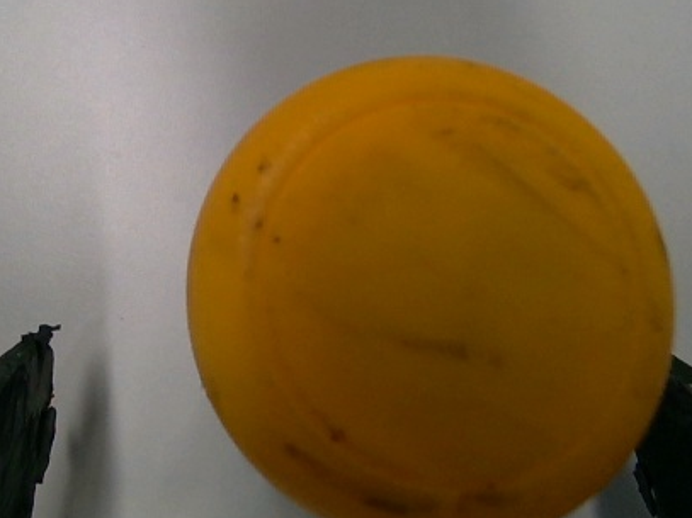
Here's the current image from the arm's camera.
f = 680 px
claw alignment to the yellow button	right 0.006 m / up 0.034 m
